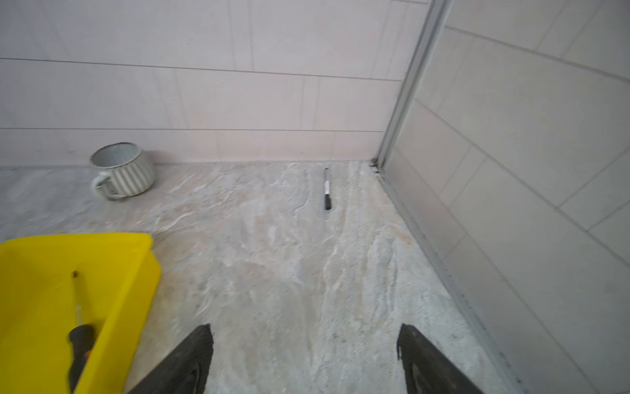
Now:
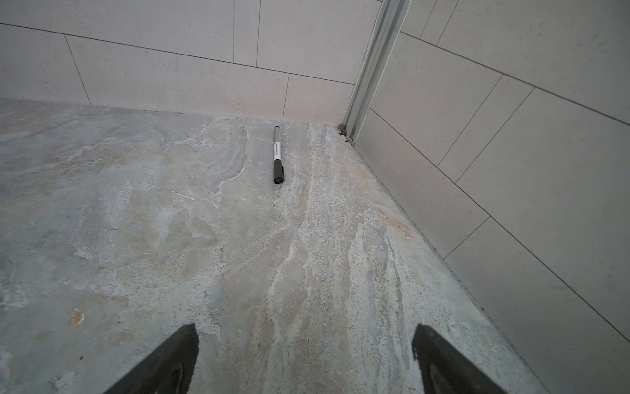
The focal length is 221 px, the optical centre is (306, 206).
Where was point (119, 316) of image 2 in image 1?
[263, 273]
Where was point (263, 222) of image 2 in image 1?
[320, 233]
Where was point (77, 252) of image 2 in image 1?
[241, 245]
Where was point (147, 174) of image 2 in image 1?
[260, 205]
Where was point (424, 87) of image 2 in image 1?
[428, 142]
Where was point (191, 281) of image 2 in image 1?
[288, 261]
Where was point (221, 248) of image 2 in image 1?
[300, 247]
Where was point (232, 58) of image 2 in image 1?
[300, 128]
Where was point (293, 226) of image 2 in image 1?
[336, 236]
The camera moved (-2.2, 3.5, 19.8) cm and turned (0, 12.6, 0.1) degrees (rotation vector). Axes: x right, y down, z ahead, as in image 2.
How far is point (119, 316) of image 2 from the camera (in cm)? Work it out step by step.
Match in image 1: (263, 273)
Lens distortion: small, but non-square pixels can throw off triangulation
Depth ≈ 15.6 cm
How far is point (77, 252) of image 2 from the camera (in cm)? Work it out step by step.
Match in image 1: (241, 245)
Lens distortion: small
Without the rotation = (241, 245) rotated by (0, -12.6, -0.1) degrees = (184, 249)
Shift in x = 184 − 77 = 107 px
Pixels from centre = 184 − 306 = -122 px
Depth = (focal length × move right − pixels from centre × move ahead) / shift = (221 × (-2.2) − (-122) × 19.8) / 107 = (-486.2 − (-2415.6)) / 107 = 1929.4 / 107 = 18.0 cm
